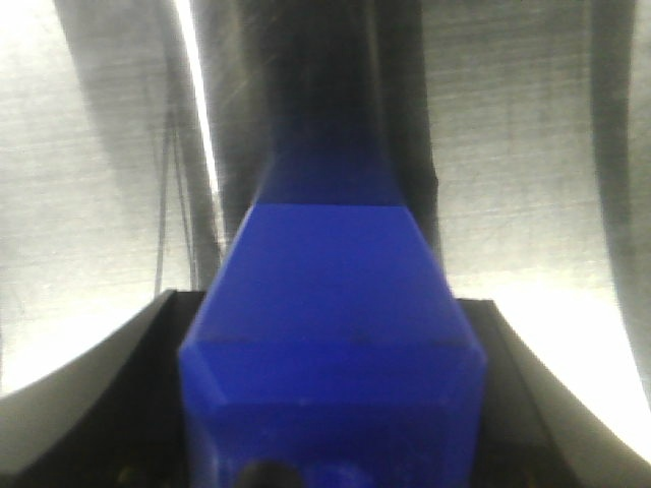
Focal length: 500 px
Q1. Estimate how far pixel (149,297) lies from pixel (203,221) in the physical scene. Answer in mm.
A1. Somewhere around 33 millimetres.

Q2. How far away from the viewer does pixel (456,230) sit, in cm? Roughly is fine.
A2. It's 16 centimetres away.

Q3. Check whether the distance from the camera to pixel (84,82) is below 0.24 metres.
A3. yep

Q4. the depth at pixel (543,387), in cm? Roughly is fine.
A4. Its depth is about 8 centimetres.

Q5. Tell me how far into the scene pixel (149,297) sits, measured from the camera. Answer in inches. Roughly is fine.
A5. Depth: 7 inches.

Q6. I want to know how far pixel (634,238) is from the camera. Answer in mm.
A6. 150 millimetres, roughly.

